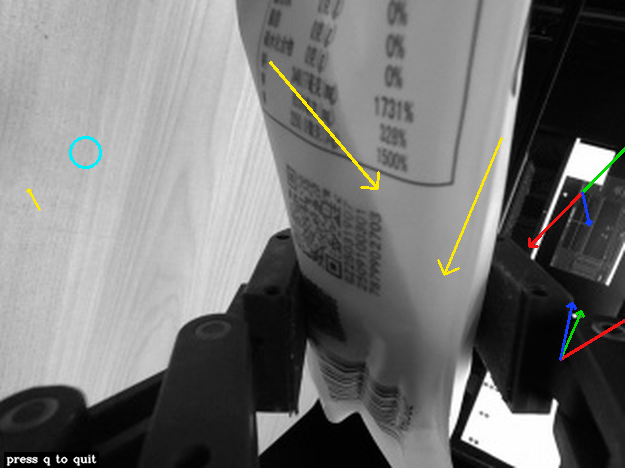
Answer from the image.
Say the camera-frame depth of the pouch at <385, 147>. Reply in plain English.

Somewhere near 2.3 inches.

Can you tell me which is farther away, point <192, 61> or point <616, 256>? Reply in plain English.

It's point <616, 256>.

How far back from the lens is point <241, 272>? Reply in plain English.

Roughly 12.3 inches from the viewpoint.

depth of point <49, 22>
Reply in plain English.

About 6.1 inches.

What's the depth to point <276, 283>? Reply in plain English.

Roughly 3.2 inches.

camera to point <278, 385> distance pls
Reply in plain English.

3.1 inches from the camera.

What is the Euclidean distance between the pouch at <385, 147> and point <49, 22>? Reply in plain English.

About 6.0 inches, straight-line.

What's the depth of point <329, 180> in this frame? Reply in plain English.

2.7 inches from the camera.

